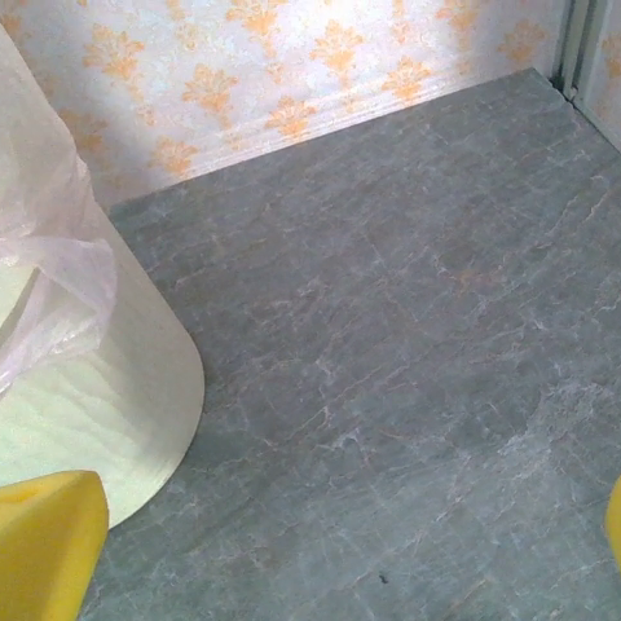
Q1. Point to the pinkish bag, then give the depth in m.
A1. (x=14, y=259), 0.218m

